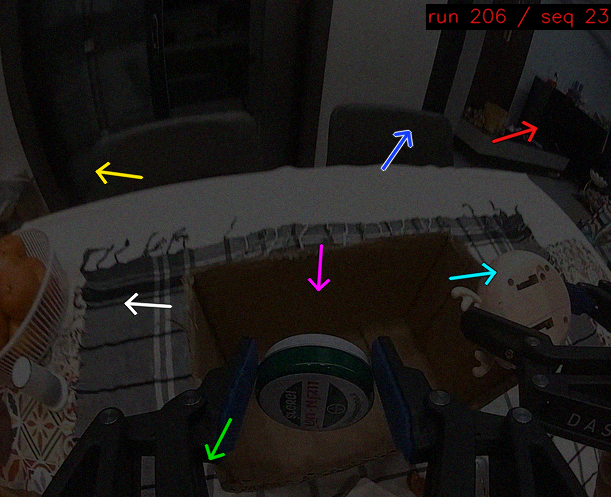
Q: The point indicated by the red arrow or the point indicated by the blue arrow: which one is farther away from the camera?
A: point indicated by the red arrow
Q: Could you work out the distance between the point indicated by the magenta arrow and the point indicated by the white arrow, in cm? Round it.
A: 27
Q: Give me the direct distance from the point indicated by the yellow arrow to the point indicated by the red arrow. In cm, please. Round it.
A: 376
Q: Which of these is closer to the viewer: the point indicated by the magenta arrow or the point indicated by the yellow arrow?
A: point indicated by the magenta arrow
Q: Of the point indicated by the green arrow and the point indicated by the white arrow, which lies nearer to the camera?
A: point indicated by the green arrow
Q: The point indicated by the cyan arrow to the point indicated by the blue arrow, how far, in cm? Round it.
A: 63
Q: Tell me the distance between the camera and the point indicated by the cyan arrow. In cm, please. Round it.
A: 13
